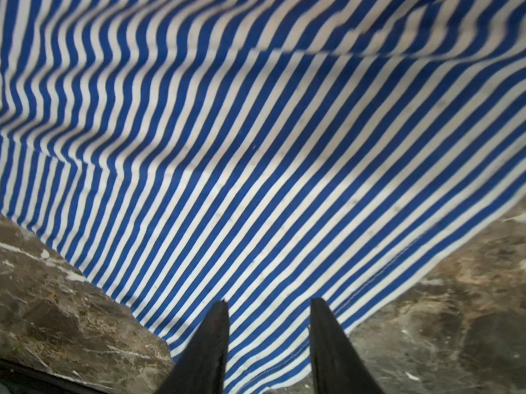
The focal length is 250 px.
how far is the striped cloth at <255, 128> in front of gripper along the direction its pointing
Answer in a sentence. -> The axial distance from the jaws to the striped cloth at <255, 128> is 65 millimeters.
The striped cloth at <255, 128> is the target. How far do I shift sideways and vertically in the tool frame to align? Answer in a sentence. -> Aligning the claw with the striped cloth at <255, 128> in gripper coordinates takes 8 millimeters left and 48 millimeters up.
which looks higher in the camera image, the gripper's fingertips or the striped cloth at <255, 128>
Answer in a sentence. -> In the camera image, the striped cloth at <255, 128> appears higher than the gripper's fingertips.
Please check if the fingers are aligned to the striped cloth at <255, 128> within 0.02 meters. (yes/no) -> no
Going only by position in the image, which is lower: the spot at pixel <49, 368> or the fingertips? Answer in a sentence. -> In the image, the spot at pixel <49, 368> appears lower than the fingertips.
